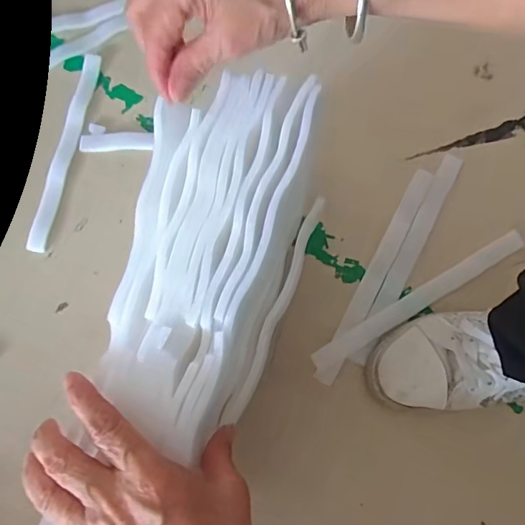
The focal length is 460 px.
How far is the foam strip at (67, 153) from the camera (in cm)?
53.2
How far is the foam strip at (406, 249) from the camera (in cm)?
48.7
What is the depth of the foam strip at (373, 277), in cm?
48.1
